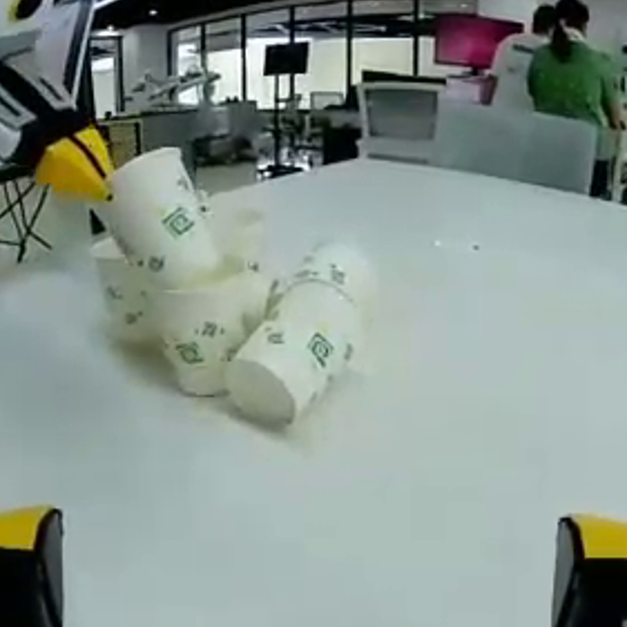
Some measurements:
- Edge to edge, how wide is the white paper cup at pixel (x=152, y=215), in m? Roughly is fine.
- 0.06 m
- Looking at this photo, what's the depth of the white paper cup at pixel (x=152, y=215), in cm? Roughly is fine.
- 27 cm
